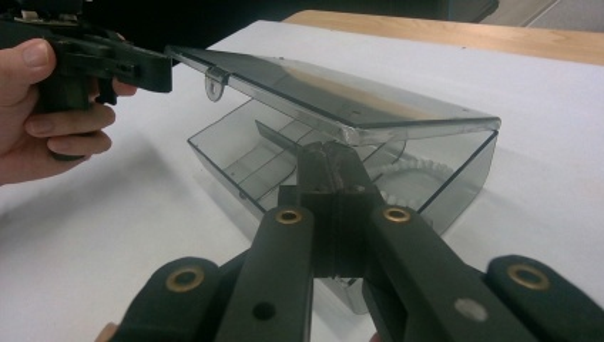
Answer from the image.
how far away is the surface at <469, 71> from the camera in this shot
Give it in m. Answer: 0.295
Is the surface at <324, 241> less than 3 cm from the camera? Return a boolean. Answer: False
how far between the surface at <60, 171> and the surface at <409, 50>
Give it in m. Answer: 0.383
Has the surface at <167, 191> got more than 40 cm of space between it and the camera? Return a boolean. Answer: False
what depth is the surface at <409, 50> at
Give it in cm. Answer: 35.4
